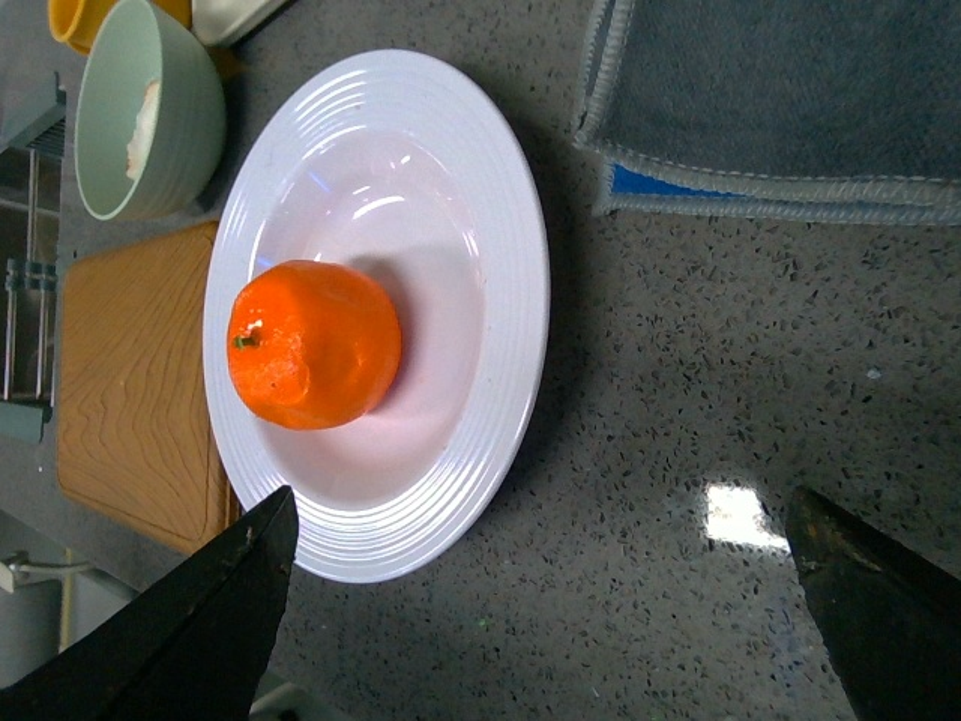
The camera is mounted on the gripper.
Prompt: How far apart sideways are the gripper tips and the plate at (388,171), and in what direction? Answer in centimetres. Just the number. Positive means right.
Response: -5.0

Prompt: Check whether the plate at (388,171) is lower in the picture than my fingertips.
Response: no

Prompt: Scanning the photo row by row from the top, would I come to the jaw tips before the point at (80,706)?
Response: yes

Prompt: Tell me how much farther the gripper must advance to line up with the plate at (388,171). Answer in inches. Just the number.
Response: 7.8

